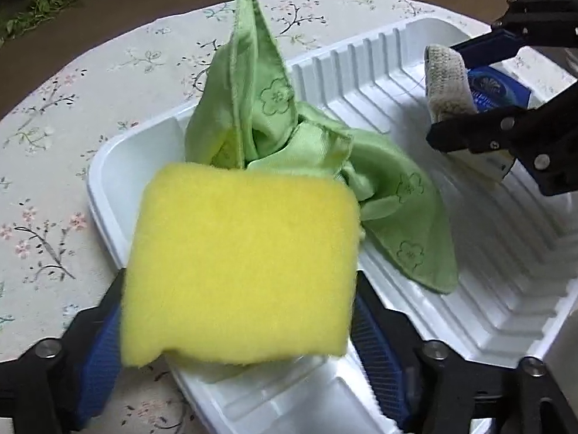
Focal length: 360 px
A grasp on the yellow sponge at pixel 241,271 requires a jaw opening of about 6.8cm.
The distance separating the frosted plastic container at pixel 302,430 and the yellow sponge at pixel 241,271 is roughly 7.8cm.
